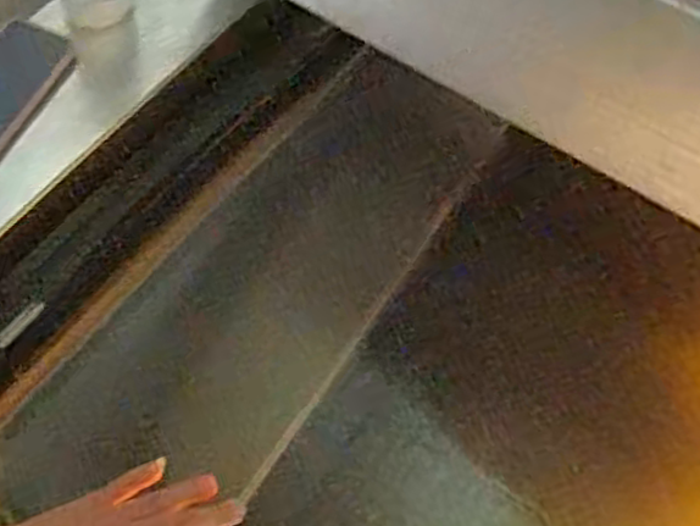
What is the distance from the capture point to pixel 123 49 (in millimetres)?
768

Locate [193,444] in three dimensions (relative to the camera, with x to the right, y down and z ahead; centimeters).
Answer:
(-12.8, 14.6, 66.7)

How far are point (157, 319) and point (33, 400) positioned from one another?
12.7cm

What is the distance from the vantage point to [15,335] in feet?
2.19

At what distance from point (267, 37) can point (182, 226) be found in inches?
7.96

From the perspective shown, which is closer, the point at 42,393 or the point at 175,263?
the point at 42,393

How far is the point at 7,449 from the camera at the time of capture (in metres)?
0.64

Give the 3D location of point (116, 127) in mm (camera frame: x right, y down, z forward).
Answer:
(-215, -124, 734)

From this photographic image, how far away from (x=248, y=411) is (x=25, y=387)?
0.19 m

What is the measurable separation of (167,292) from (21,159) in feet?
0.58

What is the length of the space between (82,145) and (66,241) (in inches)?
3.48

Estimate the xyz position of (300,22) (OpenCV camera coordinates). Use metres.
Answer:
(-0.050, -0.229, 0.794)

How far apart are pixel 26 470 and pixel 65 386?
2.90 inches

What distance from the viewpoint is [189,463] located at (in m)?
0.66

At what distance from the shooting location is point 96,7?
0.78 meters

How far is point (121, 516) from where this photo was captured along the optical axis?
585 mm

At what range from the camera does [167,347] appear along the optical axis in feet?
2.32

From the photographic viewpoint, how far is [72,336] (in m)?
0.68

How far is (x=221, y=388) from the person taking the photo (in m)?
0.70
